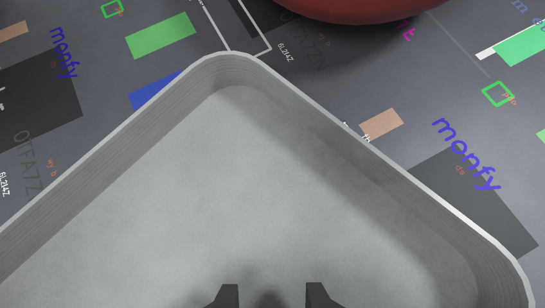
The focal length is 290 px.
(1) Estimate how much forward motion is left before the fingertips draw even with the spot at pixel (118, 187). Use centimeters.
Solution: About 5.0cm
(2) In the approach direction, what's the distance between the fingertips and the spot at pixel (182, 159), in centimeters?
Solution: About 5.8cm
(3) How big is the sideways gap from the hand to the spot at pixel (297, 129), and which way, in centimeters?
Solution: Right by 1.5cm
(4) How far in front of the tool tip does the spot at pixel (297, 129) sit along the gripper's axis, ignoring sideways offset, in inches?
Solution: About 2.6in
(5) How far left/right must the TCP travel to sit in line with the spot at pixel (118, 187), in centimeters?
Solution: Left by 8.1cm
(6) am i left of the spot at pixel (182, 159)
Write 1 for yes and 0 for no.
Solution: 0
